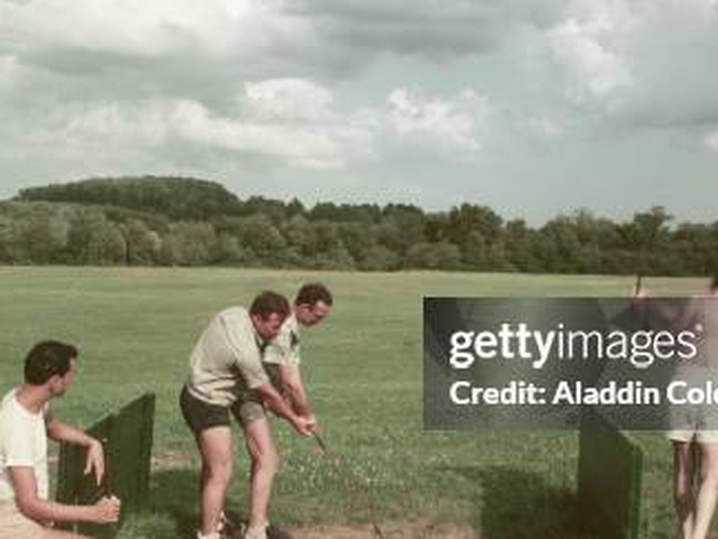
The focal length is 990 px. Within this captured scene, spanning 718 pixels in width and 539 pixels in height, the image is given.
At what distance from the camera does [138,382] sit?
25589 mm

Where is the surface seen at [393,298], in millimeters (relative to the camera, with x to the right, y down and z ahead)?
(2150, 1822, 63773)

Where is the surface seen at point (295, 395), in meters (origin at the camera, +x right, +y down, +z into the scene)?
(-0.62, 1.22, 9.70)

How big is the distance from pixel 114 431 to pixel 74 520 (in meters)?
1.89

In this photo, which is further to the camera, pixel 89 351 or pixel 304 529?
pixel 89 351

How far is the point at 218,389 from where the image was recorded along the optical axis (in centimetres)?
925

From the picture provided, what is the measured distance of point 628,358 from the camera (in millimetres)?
21616

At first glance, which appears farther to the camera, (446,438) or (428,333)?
(428,333)

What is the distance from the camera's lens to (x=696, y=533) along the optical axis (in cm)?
990

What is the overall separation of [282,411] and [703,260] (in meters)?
77.1

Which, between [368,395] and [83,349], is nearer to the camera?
[368,395]

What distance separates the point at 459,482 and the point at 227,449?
3978 millimetres

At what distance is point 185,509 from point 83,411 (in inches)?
293

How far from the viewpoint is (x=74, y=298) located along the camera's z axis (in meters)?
58.7

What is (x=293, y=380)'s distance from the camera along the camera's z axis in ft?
31.6

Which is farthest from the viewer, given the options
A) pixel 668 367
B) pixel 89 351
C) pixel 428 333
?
pixel 428 333

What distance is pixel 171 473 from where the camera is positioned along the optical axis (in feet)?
41.0

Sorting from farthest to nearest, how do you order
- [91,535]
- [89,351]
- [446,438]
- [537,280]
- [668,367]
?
[537,280], [89,351], [446,438], [668,367], [91,535]

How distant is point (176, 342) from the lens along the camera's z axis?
37.0 m

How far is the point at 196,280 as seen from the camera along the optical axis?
78.4m

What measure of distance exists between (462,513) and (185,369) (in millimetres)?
18906

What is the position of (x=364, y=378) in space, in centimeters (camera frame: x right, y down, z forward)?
(14, 307, 2843)

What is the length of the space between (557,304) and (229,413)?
3579 cm
